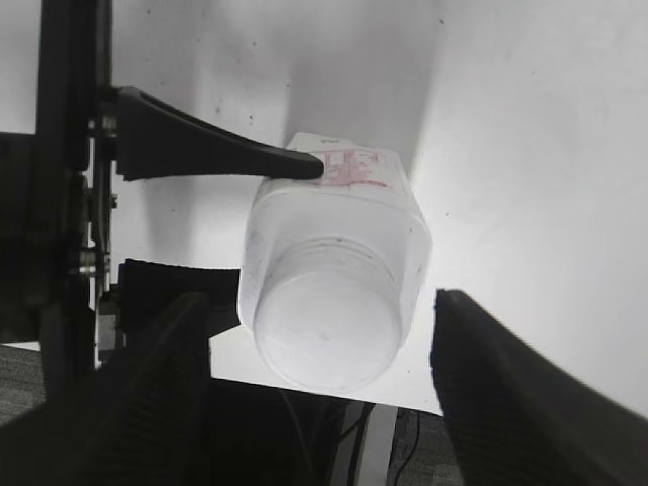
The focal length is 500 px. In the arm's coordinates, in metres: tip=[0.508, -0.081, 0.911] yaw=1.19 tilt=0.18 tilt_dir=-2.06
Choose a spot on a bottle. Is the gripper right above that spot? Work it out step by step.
Bottle: at (338, 242)
Going straight down, the gripper lands at: (327, 307)
Gap right in the picture ≈ 0.000 m
Gap up in the picture ≈ 0.011 m
Picture right, in the arm's axes = (cos(yaw), sin(yaw)) = (cos(1.19), sin(1.19)) = (0.372, 0.928)
Picture up, in the arm's axes = (-sin(yaw), cos(yaw)) = (-0.928, 0.372)
Move = gap right * picture right + gap up * picture up = 0.000 * (0.372, 0.928) + 0.011 * (-0.928, 0.372) = (-0.010, 0.004) m
Target = tip + move = (0.508, -0.081) + (-0.010, 0.004) = (0.498, -0.077) m
Length of the move = sqrt((-0.010)^2 + 0.004^2) = 0.011 m
Lined up (within 0.02 m)? 0.011 < 0.02, so yes
